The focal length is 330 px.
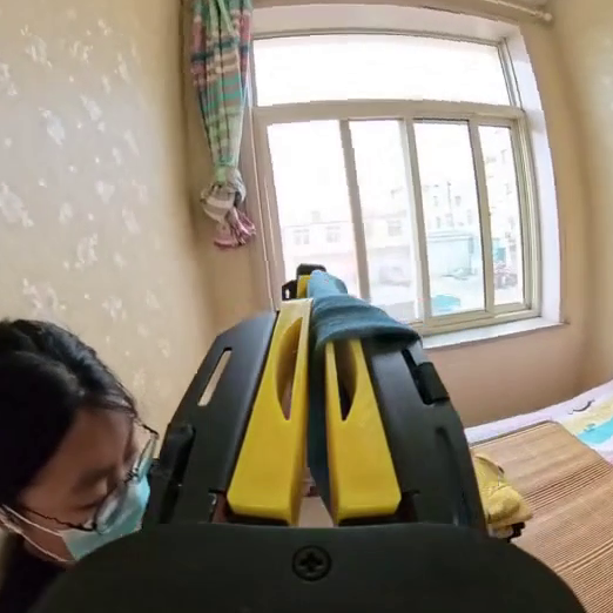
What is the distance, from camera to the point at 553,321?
6.105 feet

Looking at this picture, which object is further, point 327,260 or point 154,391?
point 327,260

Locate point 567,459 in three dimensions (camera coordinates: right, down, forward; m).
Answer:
(1.129, 0.661, 1.059)

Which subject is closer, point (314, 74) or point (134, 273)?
point (134, 273)

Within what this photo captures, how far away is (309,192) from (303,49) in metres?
0.98

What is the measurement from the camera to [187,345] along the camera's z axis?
134.0 cm

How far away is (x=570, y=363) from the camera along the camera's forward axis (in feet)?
6.11

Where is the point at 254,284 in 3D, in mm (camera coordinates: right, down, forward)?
(-280, -116, 1742)

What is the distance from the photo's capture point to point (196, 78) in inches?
55.73

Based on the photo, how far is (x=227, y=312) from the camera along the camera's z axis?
5.732 ft

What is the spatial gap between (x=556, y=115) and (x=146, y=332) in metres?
2.64

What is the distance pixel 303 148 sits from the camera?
1827 millimetres

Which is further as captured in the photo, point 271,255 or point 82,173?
point 271,255

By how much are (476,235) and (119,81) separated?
2082mm

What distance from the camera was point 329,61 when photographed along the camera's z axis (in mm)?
1756

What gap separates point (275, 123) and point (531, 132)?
5.691 ft

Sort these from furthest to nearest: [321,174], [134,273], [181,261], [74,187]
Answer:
[321,174] > [181,261] > [134,273] > [74,187]

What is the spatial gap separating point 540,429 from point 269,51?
8.756 feet

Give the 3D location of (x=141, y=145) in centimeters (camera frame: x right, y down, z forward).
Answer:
(-59.2, -57.8, 101.1)

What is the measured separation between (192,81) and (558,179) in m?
2.28

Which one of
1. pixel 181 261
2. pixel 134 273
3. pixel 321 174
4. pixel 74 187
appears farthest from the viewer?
pixel 321 174

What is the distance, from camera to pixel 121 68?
2.675 feet

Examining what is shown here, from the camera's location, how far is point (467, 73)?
1783mm
